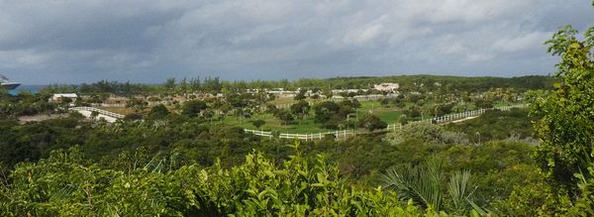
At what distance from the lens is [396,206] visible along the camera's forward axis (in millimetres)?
3611

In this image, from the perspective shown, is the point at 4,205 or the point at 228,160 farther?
the point at 228,160

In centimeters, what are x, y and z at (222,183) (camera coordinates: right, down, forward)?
(-71, 72, 459)

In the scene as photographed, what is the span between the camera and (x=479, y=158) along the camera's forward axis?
25.6 m

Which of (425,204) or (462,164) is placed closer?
(425,204)

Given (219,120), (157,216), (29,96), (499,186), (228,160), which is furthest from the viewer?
(29,96)

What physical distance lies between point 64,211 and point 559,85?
17.4 feet

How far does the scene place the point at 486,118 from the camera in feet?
176

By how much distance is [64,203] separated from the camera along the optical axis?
408 centimetres

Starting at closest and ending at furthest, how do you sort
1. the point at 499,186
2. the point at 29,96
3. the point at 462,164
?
the point at 499,186 → the point at 462,164 → the point at 29,96

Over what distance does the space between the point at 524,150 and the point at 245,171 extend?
91.6 feet

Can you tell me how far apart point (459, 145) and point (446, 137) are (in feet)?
20.8

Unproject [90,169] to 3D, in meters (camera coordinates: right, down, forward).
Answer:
(-1.95, 0.58, 4.54)

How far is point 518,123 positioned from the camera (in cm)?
4762

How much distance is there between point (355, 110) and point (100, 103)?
42.4 meters

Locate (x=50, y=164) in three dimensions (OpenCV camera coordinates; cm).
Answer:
(-312, 71, 609)

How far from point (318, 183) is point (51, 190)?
3.06 meters

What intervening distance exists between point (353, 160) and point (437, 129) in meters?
14.7

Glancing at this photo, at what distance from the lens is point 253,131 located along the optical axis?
49.3 meters

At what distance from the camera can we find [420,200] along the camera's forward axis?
5770mm

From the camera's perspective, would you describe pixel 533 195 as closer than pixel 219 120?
Yes

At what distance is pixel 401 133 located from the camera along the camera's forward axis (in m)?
42.9

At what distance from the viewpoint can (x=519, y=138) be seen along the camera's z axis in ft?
139
